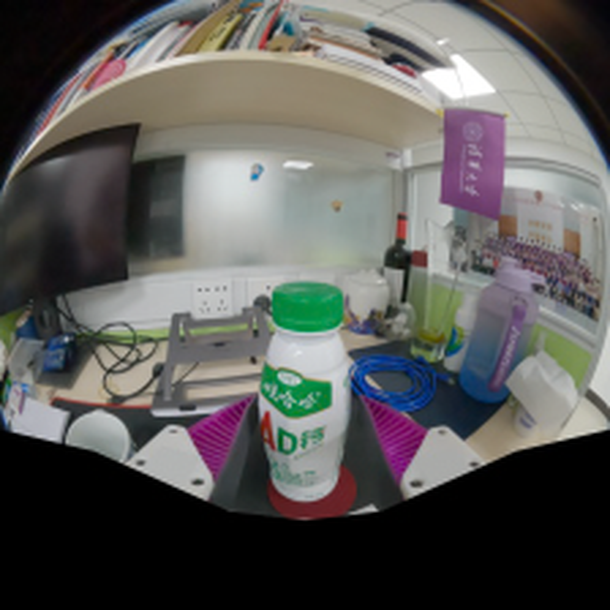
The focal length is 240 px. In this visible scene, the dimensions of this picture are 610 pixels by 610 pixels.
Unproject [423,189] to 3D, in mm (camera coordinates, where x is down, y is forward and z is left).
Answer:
(-345, 594, -352)

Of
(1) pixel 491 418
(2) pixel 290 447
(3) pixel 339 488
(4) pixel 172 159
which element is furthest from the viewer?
(4) pixel 172 159

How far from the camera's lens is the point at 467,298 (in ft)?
1.151

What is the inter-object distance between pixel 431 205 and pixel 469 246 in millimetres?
271

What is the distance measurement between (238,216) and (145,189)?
224 millimetres

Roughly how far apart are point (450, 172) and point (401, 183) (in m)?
0.278

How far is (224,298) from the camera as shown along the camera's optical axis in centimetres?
47.3

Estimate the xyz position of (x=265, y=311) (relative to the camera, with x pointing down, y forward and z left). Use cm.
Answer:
(1.6, 47.3, 8.2)

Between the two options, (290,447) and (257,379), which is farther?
(257,379)

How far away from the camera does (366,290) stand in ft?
1.583

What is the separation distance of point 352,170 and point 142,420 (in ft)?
2.156

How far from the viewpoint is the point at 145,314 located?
43.0 cm

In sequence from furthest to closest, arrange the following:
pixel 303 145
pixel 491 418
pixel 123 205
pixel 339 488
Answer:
pixel 303 145 > pixel 123 205 > pixel 491 418 > pixel 339 488

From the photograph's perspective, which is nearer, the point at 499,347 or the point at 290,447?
the point at 290,447

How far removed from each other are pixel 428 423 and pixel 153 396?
40.1 cm

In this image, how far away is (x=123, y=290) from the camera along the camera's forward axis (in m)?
0.395

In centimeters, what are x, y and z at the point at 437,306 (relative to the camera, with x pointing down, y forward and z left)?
(0.6, 44.2, -27.1)

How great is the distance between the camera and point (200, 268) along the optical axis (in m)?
0.470

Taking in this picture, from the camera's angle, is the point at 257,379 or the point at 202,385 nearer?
the point at 202,385

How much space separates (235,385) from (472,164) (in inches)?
20.58

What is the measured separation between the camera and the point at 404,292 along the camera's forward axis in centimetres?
55.2

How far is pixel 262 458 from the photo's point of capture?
21.9 cm

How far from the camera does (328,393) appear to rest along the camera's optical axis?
0.388ft
